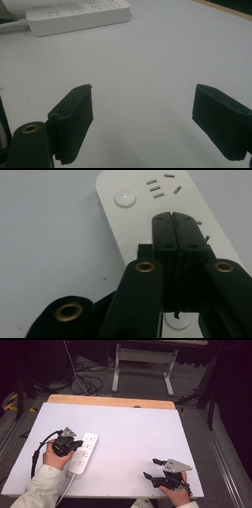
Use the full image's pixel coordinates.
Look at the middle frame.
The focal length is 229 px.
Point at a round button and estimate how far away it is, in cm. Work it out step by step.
Pixel: (124, 197)
Endpoints: (114, 198), (136, 198)
Size in pixels = 136 − 114 = 22 px
Physical size ≈ 1.4 cm
Distance = focal length × physical size / size in pixels = 229 × 1.4 / 22 = 14.6 cm
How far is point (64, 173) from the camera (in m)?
0.206
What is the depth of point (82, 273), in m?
0.168
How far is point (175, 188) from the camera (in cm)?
16.4
